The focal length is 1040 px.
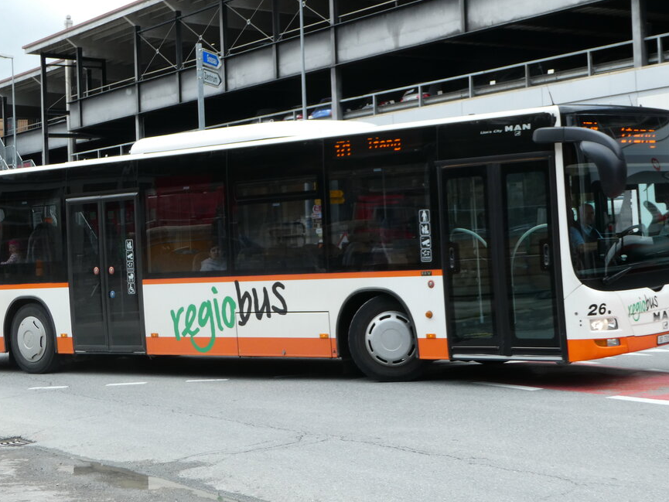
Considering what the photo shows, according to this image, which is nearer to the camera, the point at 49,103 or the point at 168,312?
the point at 168,312

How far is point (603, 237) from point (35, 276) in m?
8.10

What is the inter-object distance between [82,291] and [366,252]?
179 inches

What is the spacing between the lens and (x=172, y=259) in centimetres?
1322

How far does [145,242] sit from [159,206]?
21.5 inches

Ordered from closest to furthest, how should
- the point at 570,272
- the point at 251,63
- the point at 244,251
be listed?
the point at 570,272
the point at 244,251
the point at 251,63

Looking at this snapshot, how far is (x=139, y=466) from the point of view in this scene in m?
7.76

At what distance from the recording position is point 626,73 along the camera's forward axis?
26046 mm

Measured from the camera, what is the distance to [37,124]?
57.5 metres

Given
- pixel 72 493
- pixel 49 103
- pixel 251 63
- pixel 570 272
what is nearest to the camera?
pixel 72 493

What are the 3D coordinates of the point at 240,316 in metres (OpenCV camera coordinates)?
(-1.15, 0.80, 12.65)

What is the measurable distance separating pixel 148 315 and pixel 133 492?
6.73m

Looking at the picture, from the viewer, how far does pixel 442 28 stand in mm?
31651

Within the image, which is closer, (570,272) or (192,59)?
(570,272)

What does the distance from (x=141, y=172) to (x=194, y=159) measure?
2.85 feet

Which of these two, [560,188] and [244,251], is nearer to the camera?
[560,188]

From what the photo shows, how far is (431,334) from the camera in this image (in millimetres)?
11199

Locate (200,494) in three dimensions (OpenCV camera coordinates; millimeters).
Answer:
(-862, 1567, 6714)

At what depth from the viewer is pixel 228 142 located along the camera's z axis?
12.8 meters

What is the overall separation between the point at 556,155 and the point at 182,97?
3300cm

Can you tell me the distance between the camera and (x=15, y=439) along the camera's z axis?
9.35 meters

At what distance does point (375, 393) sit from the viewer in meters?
11.0

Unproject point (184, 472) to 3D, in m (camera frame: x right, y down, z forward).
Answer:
(-1.08, 1.59, 7.49)
